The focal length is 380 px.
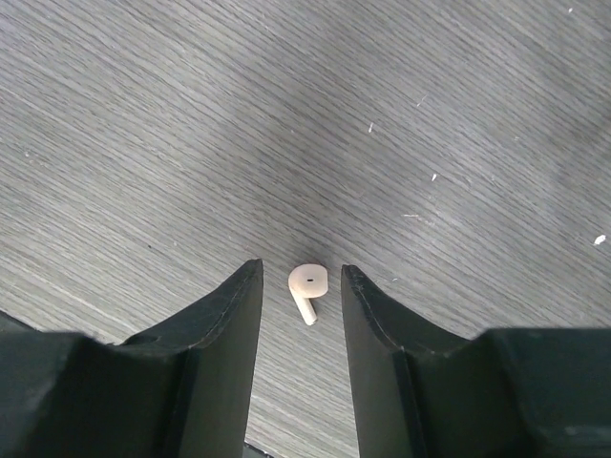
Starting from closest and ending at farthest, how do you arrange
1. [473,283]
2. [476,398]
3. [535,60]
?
[476,398] → [535,60] → [473,283]

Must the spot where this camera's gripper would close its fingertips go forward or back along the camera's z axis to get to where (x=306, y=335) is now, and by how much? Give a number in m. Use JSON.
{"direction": "forward", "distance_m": 0.035}

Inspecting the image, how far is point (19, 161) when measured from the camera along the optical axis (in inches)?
6.54

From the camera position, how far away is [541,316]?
0.17 metres

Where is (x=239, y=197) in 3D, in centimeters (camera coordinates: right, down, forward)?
(-3.0, -1.4, 16.6)

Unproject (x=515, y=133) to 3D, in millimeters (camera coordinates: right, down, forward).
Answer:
(86, -39, 153)

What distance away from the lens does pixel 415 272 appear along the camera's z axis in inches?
6.77

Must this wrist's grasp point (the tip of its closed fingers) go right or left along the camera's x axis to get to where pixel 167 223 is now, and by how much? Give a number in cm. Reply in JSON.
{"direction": "left", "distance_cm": 6.1}

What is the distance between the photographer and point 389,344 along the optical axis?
0.07 metres

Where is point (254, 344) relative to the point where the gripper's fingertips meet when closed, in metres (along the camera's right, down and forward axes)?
(-0.015, 0.022, -0.021)

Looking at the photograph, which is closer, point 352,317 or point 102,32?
point 352,317

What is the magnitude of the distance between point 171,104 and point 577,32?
0.16m

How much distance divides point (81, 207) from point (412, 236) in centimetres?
15.2

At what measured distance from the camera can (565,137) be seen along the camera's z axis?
0.15 m

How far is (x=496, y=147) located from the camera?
155mm

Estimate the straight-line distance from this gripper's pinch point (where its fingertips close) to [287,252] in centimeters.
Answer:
2.5

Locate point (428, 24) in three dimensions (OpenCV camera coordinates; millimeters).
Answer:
(47, -79, 143)

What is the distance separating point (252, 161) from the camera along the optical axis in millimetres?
161

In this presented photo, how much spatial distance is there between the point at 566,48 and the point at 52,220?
0.758 feet

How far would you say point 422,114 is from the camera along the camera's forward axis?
0.501 feet

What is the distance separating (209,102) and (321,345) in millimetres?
124

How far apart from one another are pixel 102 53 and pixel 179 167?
0.05 meters

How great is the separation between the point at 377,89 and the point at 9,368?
0.15 m

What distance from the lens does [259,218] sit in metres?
0.17

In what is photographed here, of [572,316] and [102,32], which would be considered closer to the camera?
[102,32]

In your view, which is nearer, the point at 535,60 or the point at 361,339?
the point at 361,339

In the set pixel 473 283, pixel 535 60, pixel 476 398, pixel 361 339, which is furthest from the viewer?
pixel 473 283
